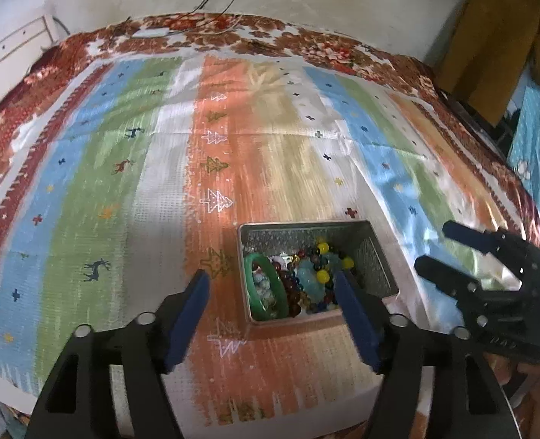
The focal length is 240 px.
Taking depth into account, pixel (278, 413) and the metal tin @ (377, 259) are 18.0 cm apart.
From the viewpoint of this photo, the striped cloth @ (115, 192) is 26.1 cm away.
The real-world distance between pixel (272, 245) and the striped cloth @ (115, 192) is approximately 21.5 cm.
